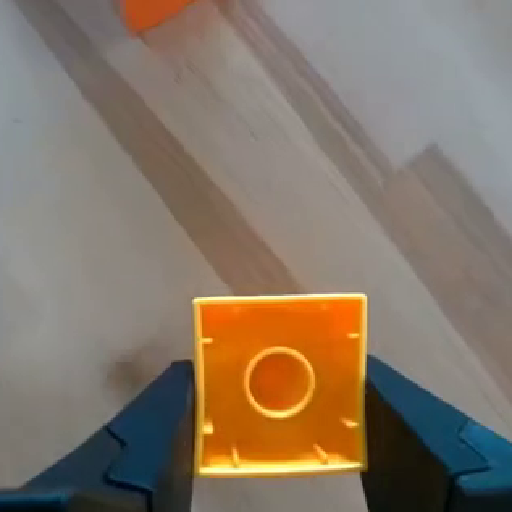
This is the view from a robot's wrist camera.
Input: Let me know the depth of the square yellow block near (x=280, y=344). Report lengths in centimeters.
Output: About 9.4 cm.
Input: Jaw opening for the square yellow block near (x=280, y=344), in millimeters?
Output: About 30 mm.
